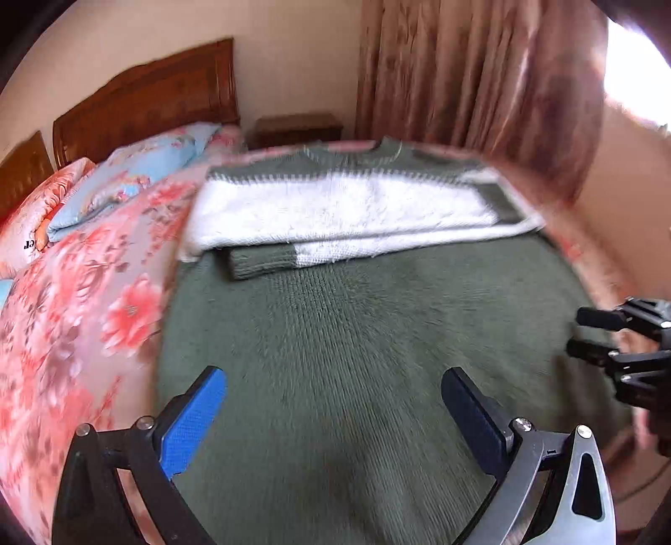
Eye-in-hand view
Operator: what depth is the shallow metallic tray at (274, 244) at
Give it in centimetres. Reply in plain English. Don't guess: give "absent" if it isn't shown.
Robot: absent
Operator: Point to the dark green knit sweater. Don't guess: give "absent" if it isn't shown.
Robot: (377, 335)
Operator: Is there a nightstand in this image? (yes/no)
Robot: Yes
